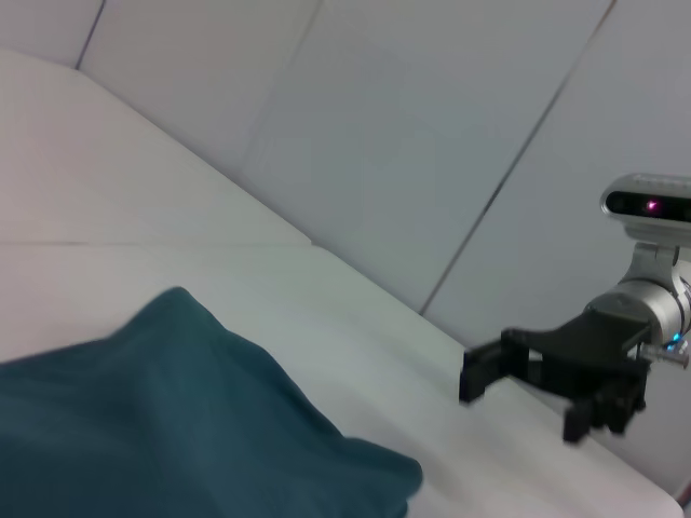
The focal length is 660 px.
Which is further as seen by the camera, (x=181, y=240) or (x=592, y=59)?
(x=592, y=59)

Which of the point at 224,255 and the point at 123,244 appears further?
the point at 224,255

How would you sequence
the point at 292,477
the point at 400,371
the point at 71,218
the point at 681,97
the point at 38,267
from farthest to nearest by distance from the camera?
1. the point at 681,97
2. the point at 400,371
3. the point at 71,218
4. the point at 38,267
5. the point at 292,477

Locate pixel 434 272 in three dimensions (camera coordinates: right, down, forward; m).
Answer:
(0.138, 0.013, 0.943)

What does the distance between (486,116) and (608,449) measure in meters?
0.465

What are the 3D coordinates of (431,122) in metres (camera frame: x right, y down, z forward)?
(0.131, -0.198, 0.925)

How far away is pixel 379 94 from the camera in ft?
3.123

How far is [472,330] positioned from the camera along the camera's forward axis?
928 mm

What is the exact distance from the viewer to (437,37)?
910 mm

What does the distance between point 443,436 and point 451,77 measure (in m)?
0.512

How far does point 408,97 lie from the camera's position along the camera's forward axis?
3.066 ft

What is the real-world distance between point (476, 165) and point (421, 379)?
33.6 cm

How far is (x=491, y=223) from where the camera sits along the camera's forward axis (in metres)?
0.906

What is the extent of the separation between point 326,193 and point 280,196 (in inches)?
3.21

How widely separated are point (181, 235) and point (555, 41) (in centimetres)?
53.4

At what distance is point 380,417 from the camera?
1.925 ft

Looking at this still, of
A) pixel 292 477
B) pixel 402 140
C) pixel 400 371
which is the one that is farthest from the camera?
pixel 402 140

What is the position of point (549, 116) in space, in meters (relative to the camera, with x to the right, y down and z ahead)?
(0.276, -0.193, 0.867)

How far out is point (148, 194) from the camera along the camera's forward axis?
31.37 inches

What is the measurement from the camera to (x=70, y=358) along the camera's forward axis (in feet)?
1.400

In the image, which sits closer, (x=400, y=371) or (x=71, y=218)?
(x=71, y=218)

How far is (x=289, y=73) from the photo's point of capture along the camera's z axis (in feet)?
3.316

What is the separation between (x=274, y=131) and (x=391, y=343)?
0.427 m
